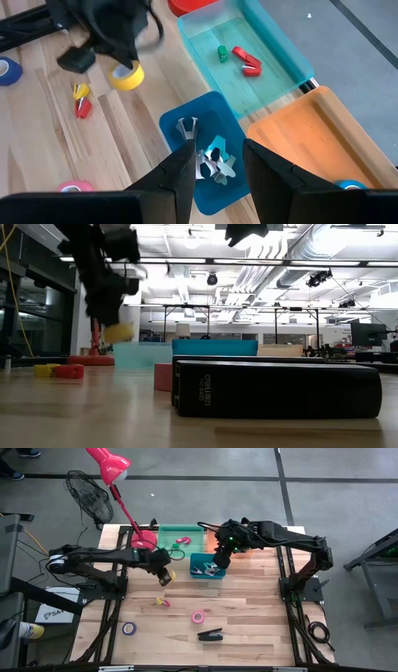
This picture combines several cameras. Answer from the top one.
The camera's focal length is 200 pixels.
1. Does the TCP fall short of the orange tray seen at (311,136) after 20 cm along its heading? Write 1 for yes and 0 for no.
1
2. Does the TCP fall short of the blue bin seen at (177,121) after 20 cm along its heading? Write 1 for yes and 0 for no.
1
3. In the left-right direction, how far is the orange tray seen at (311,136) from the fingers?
Estimate: 213 mm right.
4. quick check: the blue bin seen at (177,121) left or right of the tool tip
Looks like left.
